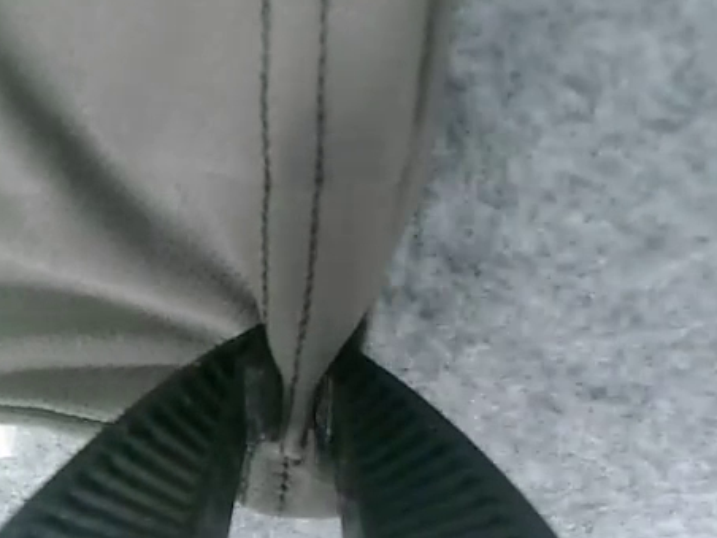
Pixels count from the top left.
Where along the depth axis is pixel (548, 102), counting from the camera, in inches?
4.0 inches
Tell me: pixel (456, 340) or pixel (713, 149), which is nearer the camera?
pixel (713, 149)
So how far away from us is pixel (67, 364) in this picture, in inches?
5.1 inches
Is pixel (19, 310) in excess of 9 inches from the lens?
nope
